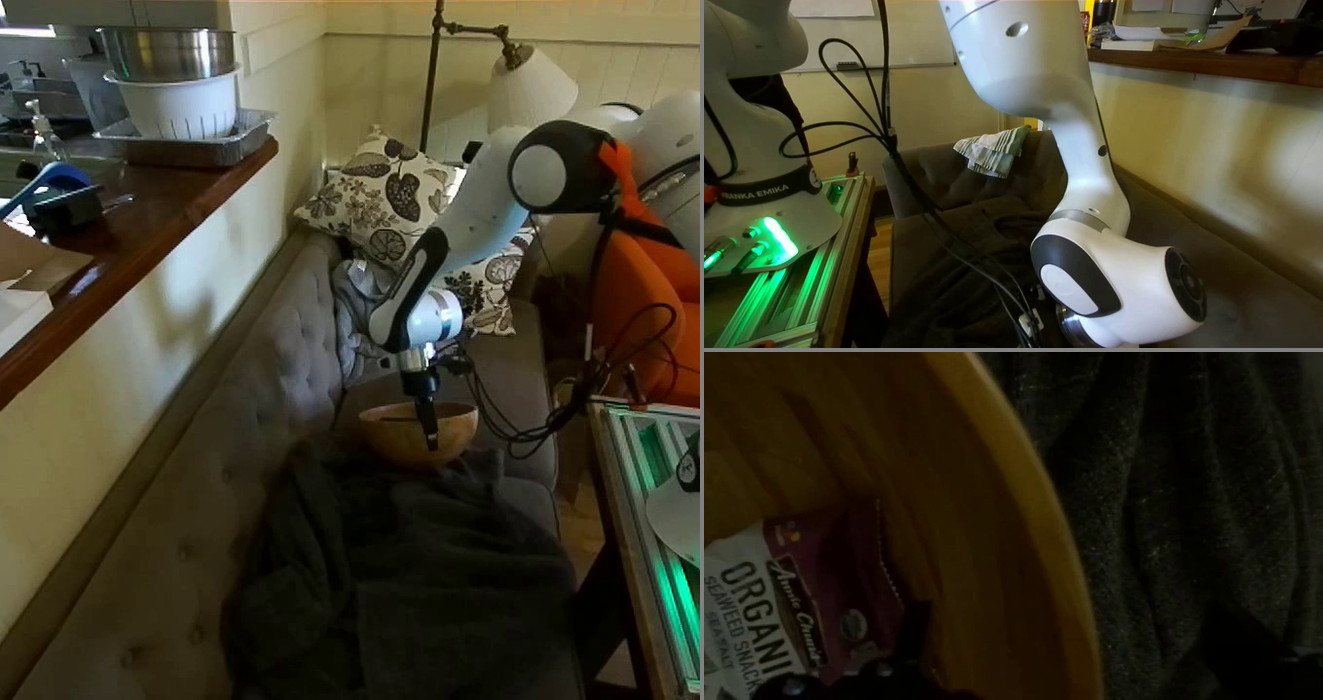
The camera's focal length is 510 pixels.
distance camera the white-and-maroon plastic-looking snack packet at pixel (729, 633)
About 184 millimeters from the camera.

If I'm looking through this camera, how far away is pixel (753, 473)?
Approximately 201 millimeters.

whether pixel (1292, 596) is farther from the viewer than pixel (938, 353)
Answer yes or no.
yes

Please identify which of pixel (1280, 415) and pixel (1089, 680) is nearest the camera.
Going with pixel (1089, 680).

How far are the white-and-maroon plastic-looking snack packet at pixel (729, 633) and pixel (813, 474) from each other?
Close to 69 millimeters.

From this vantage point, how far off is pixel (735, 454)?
That's 198 millimeters.

